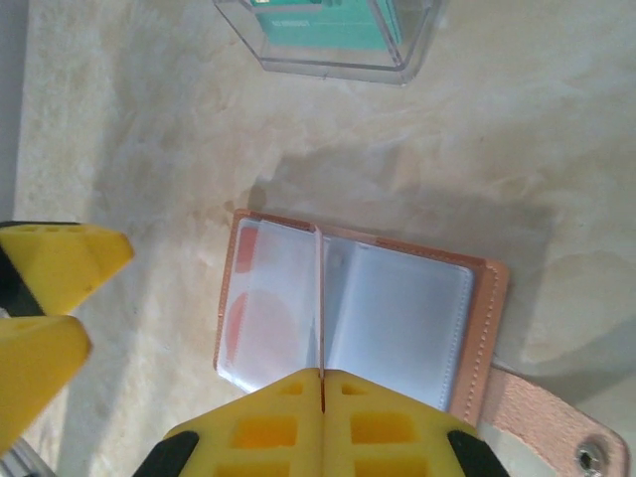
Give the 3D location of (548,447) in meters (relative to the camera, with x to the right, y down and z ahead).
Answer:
(0.081, 0.073, 0.137)

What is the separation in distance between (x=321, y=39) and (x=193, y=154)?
0.133 metres

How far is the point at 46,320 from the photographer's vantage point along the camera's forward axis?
0.393 ft

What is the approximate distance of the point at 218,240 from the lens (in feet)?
0.858

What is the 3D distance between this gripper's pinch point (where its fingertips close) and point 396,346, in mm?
80

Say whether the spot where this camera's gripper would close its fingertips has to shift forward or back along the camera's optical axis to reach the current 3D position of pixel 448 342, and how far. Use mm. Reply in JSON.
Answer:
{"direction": "forward", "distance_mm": 59}

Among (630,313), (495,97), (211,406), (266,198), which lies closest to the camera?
(630,313)

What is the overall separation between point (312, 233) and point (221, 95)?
135mm

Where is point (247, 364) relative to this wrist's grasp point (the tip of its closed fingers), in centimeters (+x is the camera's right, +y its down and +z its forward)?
(-4.0, 3.3, 12.7)

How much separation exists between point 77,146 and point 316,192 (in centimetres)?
35.3

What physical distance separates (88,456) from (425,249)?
0.384m

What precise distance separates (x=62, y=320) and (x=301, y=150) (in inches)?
5.61

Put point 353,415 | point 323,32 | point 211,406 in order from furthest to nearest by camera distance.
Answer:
point 211,406 > point 323,32 > point 353,415

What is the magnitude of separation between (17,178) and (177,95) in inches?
16.70

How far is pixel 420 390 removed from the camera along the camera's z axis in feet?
0.520

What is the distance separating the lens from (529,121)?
0.482 ft

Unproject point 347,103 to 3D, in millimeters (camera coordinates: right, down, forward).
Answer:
(15, -71, 201)

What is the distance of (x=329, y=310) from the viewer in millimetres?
187

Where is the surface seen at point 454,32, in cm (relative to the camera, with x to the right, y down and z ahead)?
(5.9, -9.1, 16.7)

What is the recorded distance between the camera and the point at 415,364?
160 millimetres

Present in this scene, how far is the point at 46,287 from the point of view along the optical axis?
208mm

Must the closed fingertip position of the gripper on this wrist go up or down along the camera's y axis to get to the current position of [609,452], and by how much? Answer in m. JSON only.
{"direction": "down", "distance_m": 0.033}

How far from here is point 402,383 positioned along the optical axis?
0.535 feet

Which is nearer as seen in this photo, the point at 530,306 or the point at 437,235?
the point at 530,306

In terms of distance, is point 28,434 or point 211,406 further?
point 28,434

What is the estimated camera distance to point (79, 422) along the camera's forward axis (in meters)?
0.382

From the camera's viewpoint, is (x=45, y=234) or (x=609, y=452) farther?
(x=45, y=234)
